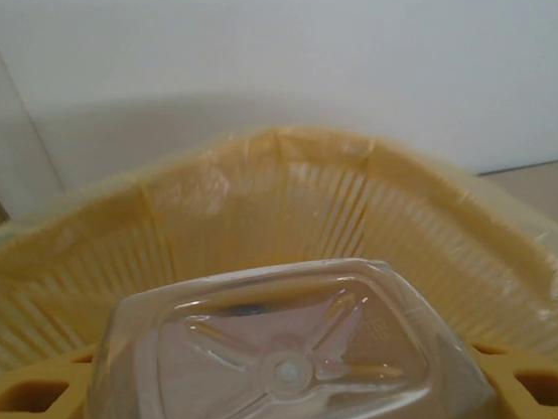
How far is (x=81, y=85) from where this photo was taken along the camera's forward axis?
1.115ft

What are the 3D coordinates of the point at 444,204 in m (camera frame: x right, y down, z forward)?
(0.080, -0.002, 0.189)

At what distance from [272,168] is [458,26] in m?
0.326

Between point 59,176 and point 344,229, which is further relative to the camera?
point 59,176

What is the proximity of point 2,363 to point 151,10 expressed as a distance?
10.48 inches

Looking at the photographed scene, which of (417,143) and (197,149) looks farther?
(417,143)

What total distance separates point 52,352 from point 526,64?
1.839 feet

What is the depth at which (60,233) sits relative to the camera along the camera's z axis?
0.473 ft

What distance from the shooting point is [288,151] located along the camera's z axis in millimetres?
194

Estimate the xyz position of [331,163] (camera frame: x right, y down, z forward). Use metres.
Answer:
(0.027, -0.024, 0.202)

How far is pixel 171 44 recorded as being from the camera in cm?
33.3

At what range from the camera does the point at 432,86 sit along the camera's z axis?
1.508 feet

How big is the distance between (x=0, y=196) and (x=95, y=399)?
0.425m

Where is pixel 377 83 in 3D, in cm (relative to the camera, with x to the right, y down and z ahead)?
(10.9, -13.9, 43.1)

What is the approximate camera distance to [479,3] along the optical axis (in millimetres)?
386

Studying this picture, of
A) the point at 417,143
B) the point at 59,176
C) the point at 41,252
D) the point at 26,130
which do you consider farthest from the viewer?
the point at 417,143

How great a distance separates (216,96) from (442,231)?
0.269 m

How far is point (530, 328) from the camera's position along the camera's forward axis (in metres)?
0.175

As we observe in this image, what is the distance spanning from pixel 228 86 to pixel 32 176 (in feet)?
0.723

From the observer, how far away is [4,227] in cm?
13.6

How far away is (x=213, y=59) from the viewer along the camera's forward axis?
1.166ft

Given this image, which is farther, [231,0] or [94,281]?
[231,0]

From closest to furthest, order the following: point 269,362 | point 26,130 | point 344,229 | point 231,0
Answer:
1. point 269,362
2. point 344,229
3. point 231,0
4. point 26,130
